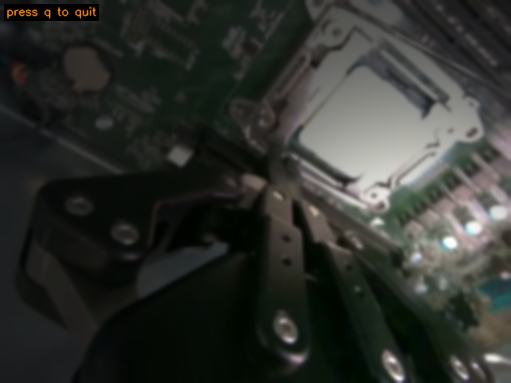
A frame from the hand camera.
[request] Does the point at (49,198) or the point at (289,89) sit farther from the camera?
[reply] point at (289,89)
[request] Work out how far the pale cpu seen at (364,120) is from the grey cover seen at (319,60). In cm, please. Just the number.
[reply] 3.3
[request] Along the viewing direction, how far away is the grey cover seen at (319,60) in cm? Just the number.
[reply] 12.9
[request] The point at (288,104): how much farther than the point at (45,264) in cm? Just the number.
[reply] 7.0
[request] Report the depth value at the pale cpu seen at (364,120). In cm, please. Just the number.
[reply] 14.0
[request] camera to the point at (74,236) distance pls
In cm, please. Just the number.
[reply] 6.4
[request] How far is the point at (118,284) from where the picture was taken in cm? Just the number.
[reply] 7.0
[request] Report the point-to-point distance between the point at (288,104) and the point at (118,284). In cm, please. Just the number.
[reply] 10.2
